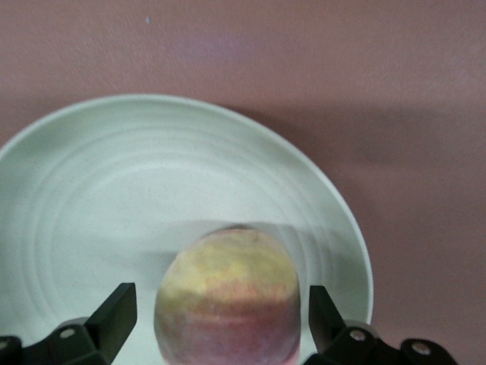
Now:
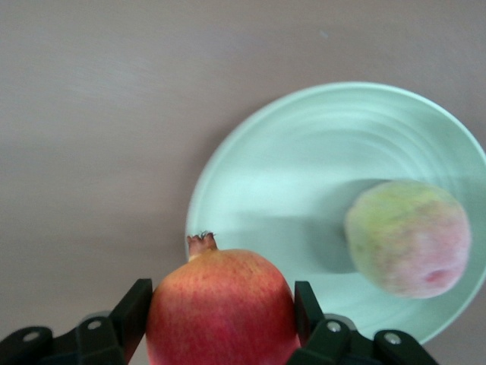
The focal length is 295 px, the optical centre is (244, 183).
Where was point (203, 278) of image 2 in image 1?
out of view
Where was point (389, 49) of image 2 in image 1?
[242, 47]
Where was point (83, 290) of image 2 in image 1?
out of view
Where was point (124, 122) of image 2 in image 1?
out of view
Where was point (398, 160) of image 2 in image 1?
[255, 199]
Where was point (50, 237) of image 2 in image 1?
out of view
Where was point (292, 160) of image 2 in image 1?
[114, 191]
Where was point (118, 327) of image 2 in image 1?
on the gripper
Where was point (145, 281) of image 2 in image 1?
on the gripper
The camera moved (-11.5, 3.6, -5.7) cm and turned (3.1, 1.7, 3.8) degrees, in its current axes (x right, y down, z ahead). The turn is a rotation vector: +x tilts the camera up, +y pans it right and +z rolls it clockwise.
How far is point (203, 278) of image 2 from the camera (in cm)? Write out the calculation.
Same point in image 1: out of view, so can't triangulate
Estimated depth ≈ 13.7 cm
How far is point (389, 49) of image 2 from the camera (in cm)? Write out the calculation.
Same point in image 1: (242, 47)
Lens distortion: small
Without the rotation = (242, 47) rotated by (-3.1, -1.7, -3.8) degrees = (225, 66)
Disparity in x = 225 − 389 = -164 px
Pixels from centre = 225 − 244 = -19 px
Depth = (focal length × move right − pixels from centre × move ahead) ÷ disparity = (295 × (-11.5) − (-19) × (-5.7)) ÷ (-164) = (-3392.5 − 108.3) ÷ (-164) = -3500.8 ÷ (-164) = 21.3 cm
